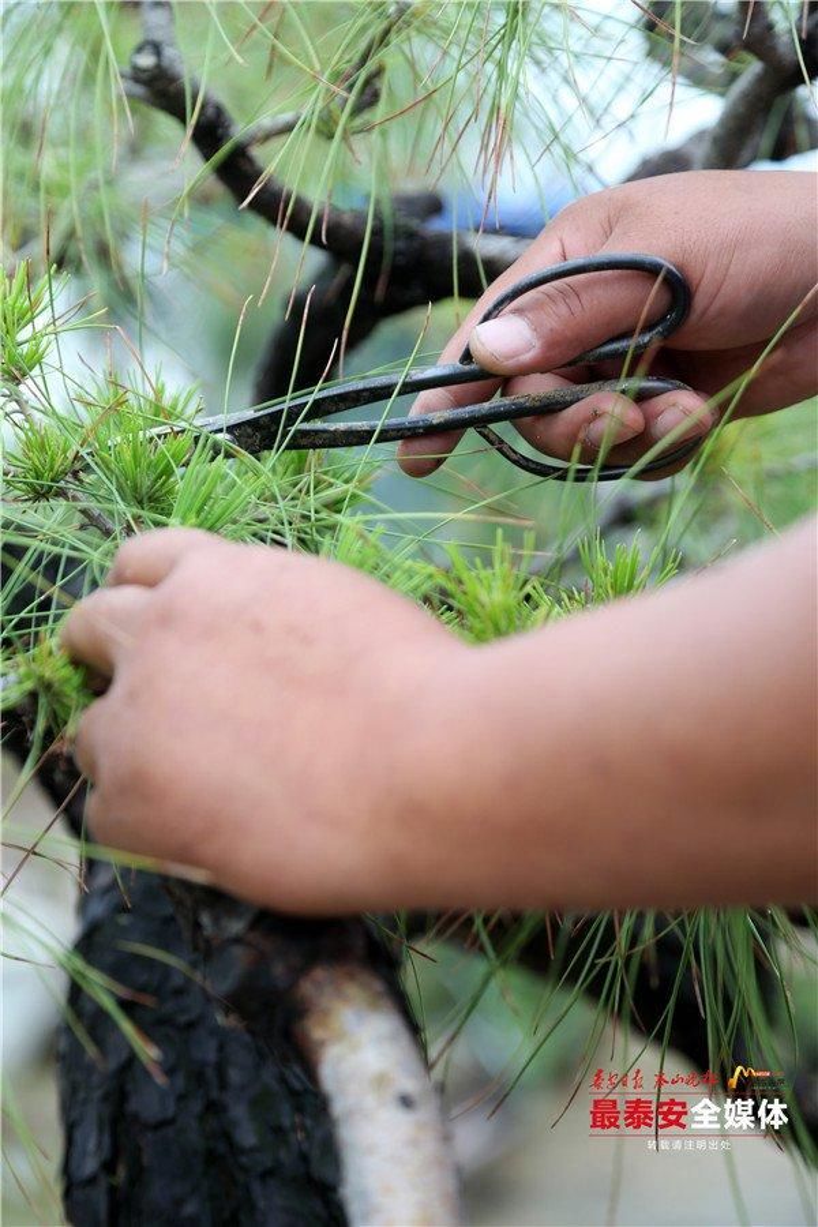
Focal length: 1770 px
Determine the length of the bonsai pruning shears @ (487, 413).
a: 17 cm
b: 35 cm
a: 17 cm
